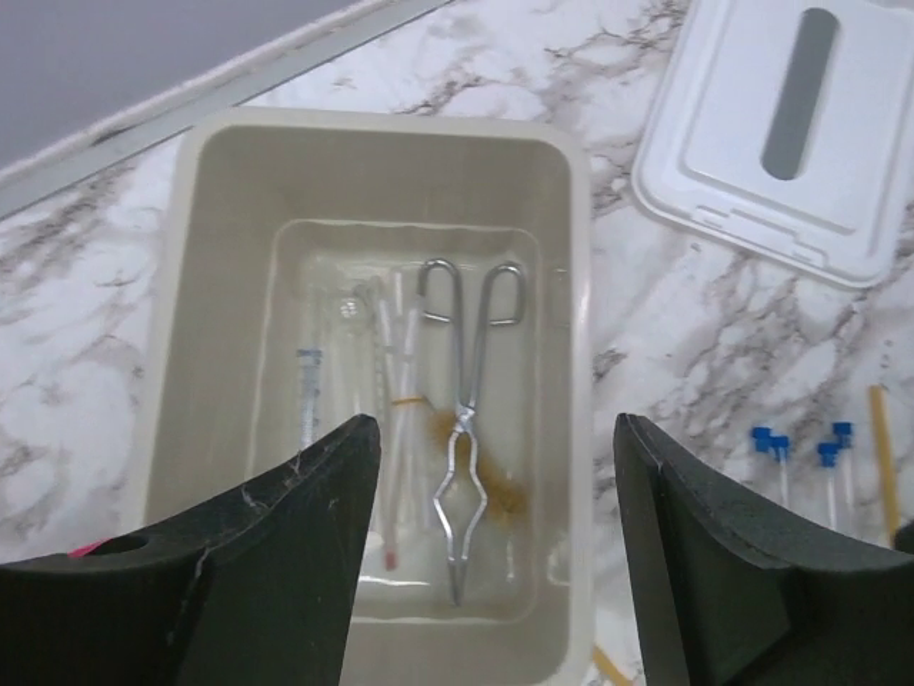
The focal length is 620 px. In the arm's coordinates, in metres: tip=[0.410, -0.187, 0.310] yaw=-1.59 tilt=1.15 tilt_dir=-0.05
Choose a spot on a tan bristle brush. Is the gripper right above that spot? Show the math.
Tan bristle brush: at (504, 492)
Going straight down, the gripper lands at: (487, 490)
Offset right in the image ≈ 0.012 m
Offset up in the image ≈ -0.001 m
Image right, in the arm's axes = (cos(yaw), sin(yaw)) = (cos(-1.59), sin(-1.59)) = (-0.019, -1.000)
Image up, in the arm's axes = (-sin(yaw), cos(yaw)) = (1.000, -0.019)
Move = offset right · image right + offset up · image up = 0.012 · (-0.019, -1.000) + (-0.001) · (1.000, -0.019) = (-0.001, -0.012) m
Goal = tip + move = (0.410, -0.187) + (-0.001, -0.012) = (0.409, -0.199) m
Length of the move = √((-0.001)² + (-0.012)²) = 0.012 m
Lined up (within 0.02 m)? 0.012 < 0.02, so yes
